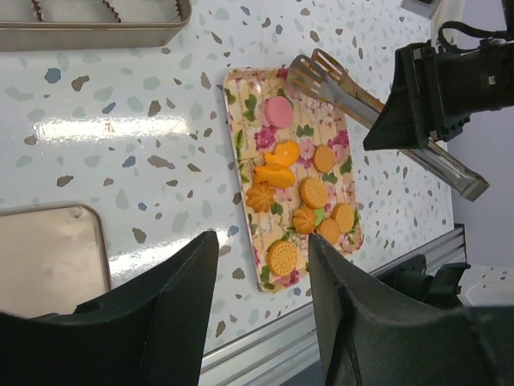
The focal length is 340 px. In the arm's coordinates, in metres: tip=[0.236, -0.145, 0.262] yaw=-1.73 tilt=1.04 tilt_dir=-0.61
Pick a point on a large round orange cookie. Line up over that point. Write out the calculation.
Large round orange cookie: pixel (314, 194)
Spot straight below the gripper: (125, 214)
Error right in the image: about 0.247 m
Error up in the image: about 0.022 m
Image right, in the arm's axes = (cos(yaw), sin(yaw)) = (cos(-1.73), sin(-1.73)) = (-0.159, -0.987)
Image up, in the arm's axes = (-sin(yaw), cos(yaw)) = (0.987, -0.159)
Move = error right * image right + error up * image up = 0.247 * (-0.159, -0.987) + 0.022 * (0.987, -0.159) = (-0.018, -0.247) m
Target = tip + move = (0.236, -0.145) + (-0.018, -0.247) = (0.218, -0.392) m
Distance to move = sqrt((-0.018)^2 + (-0.247)^2) = 0.248 m
Lined up to begin with (within 0.02 m)? 0.248 >= 0.02, so no
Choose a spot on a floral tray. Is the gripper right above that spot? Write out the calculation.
Floral tray: pixel (320, 124)
Spot straight below the gripper: (125, 214)
Error right in the image: about 0.278 m
Error up in the image: about 0.132 m
Image right, in the arm's axes = (cos(yaw), sin(yaw)) = (cos(-1.73), sin(-1.73)) = (-0.159, -0.987)
Image up, in the arm's axes = (-sin(yaw), cos(yaw)) = (0.987, -0.159)
Move = error right * image right + error up * image up = 0.278 * (-0.159, -0.987) + 0.132 * (0.987, -0.159) = (0.086, -0.295) m
Target = tip + move = (0.236, -0.145) + (0.086, -0.295) = (0.322, -0.440) m
Distance to move = sqrt(0.086^2 + (-0.295)^2) = 0.307 m
Lined up (within 0.02 m)? 0.307 >= 0.02, so no
